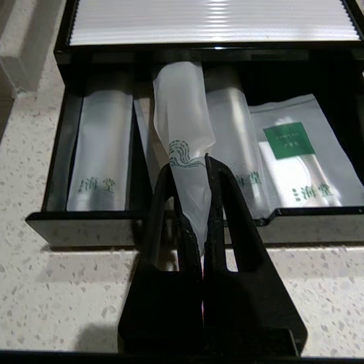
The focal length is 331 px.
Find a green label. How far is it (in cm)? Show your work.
Location: (298, 152)
Endpoints: (269, 145), (308, 137)
Size in pixels = √((308 - 269)² + (145 - 137)²) = 40 px
Actual size ≈ 2.8 cm
Depth = focal length × actual size / size in pixels = 331 × 2.8 / 40 = 23.2 cm
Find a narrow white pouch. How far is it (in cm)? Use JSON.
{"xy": [183, 126], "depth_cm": 15.4}
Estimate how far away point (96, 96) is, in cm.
24.3
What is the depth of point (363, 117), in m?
0.22
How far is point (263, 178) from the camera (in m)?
0.21
